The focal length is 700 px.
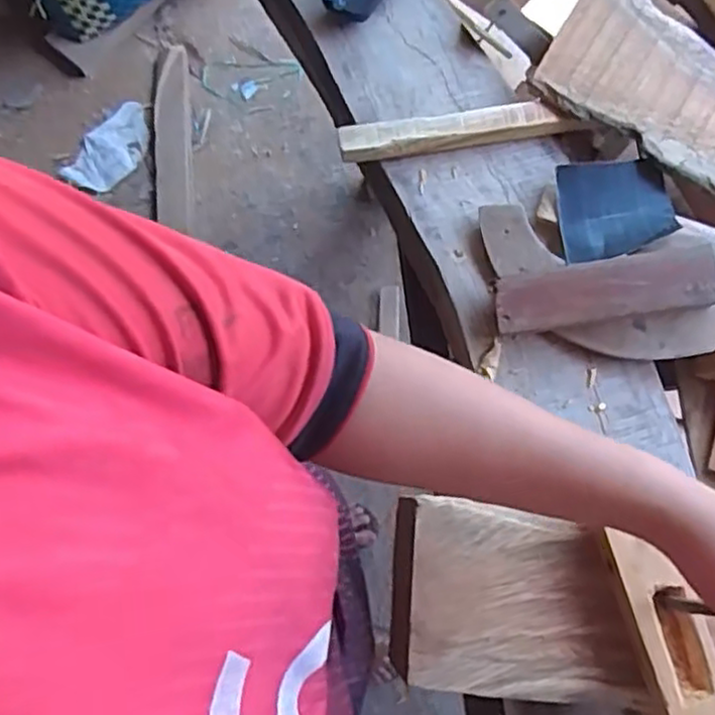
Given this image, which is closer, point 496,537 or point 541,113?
point 496,537

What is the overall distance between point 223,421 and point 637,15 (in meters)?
0.60

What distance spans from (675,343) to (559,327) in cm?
9.9

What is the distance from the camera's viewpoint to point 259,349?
0.31 m

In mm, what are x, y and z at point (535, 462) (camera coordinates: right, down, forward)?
(89, 52, 344)

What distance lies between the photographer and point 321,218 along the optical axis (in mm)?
1487

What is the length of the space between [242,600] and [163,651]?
3.3cm

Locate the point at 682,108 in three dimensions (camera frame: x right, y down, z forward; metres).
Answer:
(0.293, -0.225, 0.605)

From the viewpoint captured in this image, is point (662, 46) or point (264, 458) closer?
point (264, 458)

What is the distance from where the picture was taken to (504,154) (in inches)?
25.35

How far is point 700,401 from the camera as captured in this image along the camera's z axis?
64.7cm

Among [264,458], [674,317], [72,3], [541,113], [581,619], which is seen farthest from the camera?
[72,3]

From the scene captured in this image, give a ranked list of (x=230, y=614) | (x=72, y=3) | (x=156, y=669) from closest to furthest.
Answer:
(x=156, y=669) < (x=230, y=614) < (x=72, y=3)

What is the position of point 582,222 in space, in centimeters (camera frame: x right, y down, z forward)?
(20.0, -12.0, 60.4)

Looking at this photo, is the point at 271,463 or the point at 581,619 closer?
the point at 271,463

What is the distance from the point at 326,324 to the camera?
348 millimetres

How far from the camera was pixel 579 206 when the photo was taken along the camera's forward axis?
1.983ft

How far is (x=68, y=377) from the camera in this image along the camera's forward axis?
0.21 metres

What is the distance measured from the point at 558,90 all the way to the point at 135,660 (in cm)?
57.8

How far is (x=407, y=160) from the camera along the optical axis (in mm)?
646

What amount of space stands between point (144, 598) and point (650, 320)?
1.578 ft

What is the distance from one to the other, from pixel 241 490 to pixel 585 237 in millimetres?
447

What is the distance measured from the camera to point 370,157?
2.089 feet
